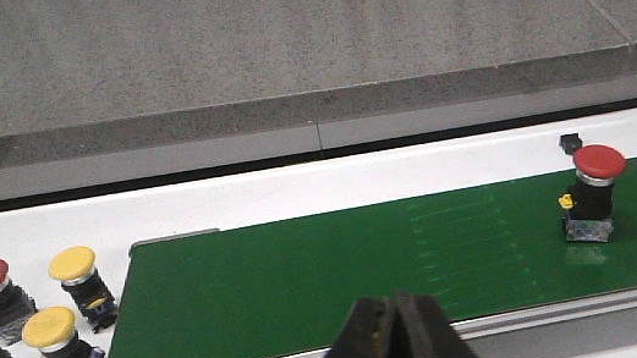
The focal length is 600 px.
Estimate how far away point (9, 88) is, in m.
0.726
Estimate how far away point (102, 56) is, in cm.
77.0
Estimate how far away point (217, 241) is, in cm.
52.9
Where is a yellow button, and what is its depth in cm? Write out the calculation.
Location: (73, 263)
Endpoints: (50, 263), (93, 263)
Apparent size = 93 - 50 = 43 px
Physical size ≈ 3.7 cm
Depth = focal length × physical size / apparent size = 600 × 3.7 / 43 = 51.6 cm
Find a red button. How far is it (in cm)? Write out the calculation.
Location: (600, 161)
Endpoints: (575, 162), (626, 162)
Apparent size = 626 - 575 = 51 px
Physical size ≈ 3.7 cm
Depth = focal length × physical size / apparent size = 600 × 3.7 / 51 = 43.5 cm
